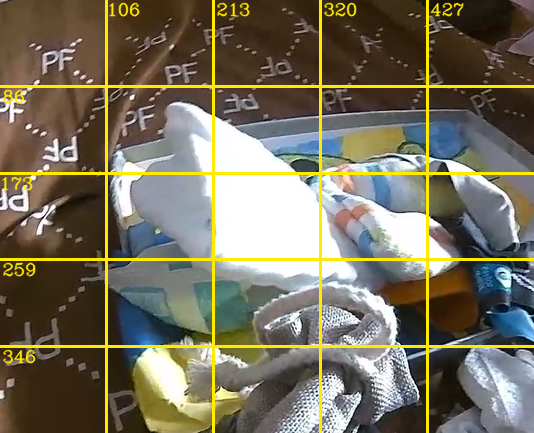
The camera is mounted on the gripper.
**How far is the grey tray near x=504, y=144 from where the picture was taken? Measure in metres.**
0.414

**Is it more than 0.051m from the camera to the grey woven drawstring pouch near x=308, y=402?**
yep

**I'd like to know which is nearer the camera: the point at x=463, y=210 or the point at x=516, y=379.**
point at x=516, y=379

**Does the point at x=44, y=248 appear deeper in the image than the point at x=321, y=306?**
yep

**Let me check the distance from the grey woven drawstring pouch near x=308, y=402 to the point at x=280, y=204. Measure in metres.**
0.115

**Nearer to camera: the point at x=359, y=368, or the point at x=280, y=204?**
point at x=359, y=368

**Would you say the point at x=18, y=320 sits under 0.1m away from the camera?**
nope

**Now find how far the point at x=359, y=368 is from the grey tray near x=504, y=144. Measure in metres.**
0.378

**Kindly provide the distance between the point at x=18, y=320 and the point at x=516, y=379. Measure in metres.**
0.265

